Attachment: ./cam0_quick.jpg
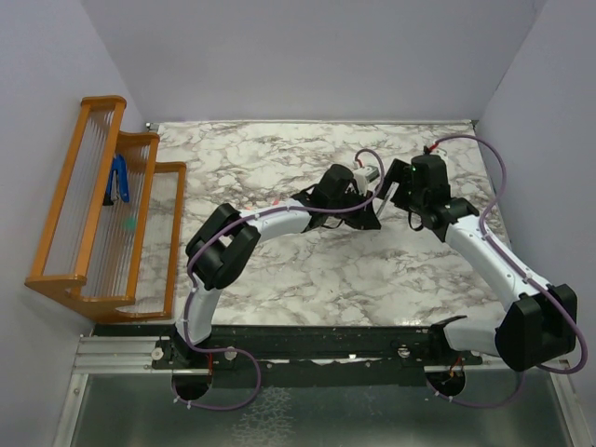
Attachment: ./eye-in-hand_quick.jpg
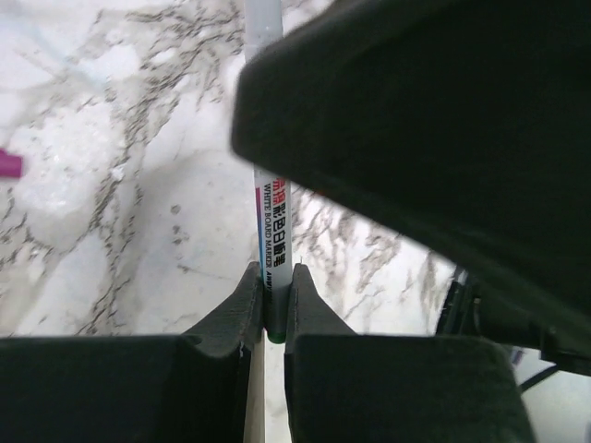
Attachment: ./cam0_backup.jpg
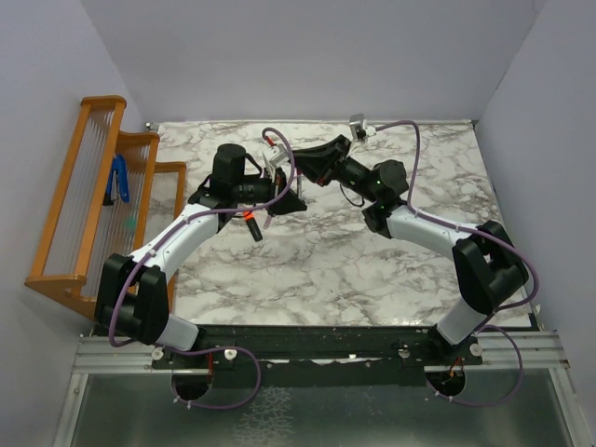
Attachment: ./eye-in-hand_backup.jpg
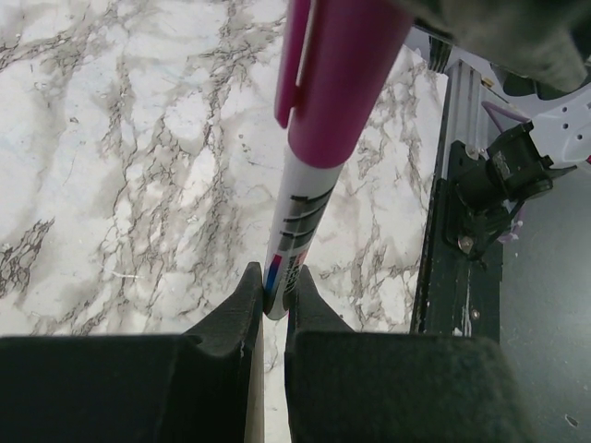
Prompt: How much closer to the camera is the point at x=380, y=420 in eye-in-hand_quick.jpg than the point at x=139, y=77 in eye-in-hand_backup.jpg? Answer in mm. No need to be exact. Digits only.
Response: 357

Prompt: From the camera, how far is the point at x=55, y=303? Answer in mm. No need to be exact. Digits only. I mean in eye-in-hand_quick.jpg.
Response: 178

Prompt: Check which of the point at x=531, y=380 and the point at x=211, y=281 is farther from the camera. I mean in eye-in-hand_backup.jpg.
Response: point at x=531, y=380

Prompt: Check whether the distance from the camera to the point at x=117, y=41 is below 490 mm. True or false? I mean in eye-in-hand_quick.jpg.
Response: True.

